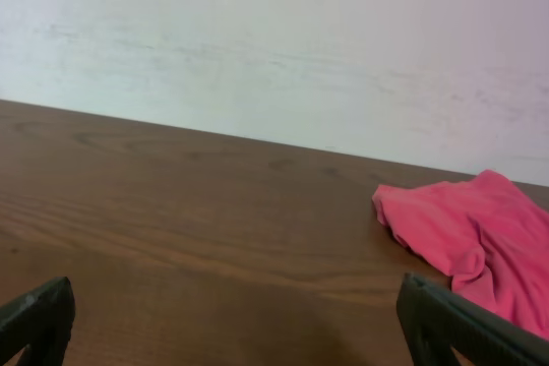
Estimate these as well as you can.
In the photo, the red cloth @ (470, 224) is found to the right of the gripper.
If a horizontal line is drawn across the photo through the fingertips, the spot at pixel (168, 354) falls below it.
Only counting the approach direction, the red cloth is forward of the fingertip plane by 29 cm.
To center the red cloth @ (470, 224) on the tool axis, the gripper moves 30 cm right and 15 cm down.
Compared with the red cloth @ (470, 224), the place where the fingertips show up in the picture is lower.
